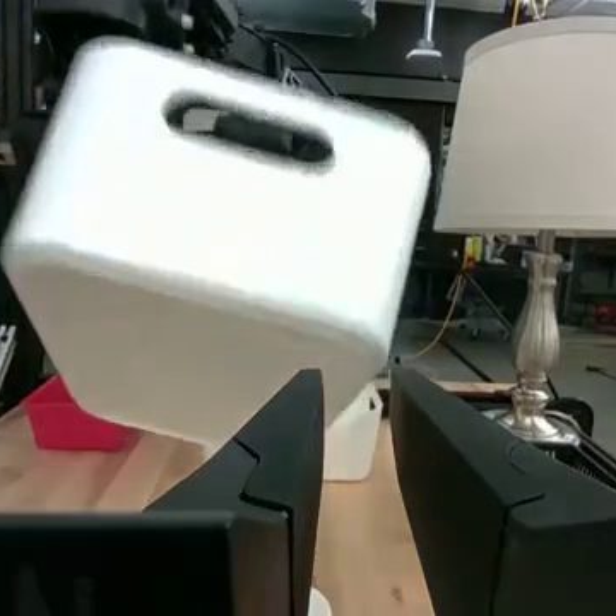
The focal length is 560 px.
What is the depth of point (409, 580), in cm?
43.3
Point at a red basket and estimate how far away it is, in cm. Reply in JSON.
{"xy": [67, 428], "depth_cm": 61.9}
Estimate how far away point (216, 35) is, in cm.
37.8
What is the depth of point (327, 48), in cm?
517.0
